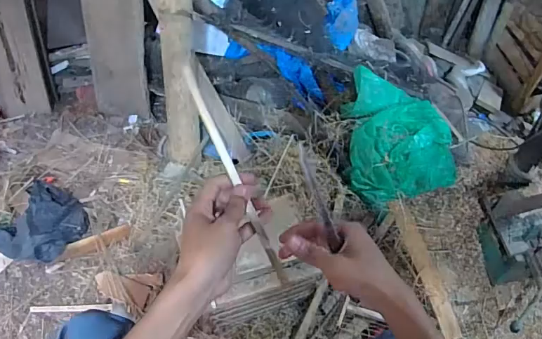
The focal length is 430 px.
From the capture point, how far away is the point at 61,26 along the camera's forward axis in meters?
1.243

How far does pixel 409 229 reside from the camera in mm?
1056

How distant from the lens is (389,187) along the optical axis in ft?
3.539

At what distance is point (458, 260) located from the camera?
41.04 inches

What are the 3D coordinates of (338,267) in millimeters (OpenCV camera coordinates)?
(67, 95, 412)

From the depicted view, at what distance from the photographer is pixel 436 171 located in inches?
43.21

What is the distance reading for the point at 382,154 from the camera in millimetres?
1087

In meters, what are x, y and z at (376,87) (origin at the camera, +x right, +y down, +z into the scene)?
(0.288, -0.214, 1.129)

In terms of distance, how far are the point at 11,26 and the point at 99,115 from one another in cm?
39.3

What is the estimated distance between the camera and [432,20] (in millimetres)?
1690

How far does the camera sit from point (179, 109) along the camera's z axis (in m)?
1.053

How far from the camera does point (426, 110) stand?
1136 mm

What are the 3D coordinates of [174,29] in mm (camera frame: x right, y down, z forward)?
(-220, -323, 949)
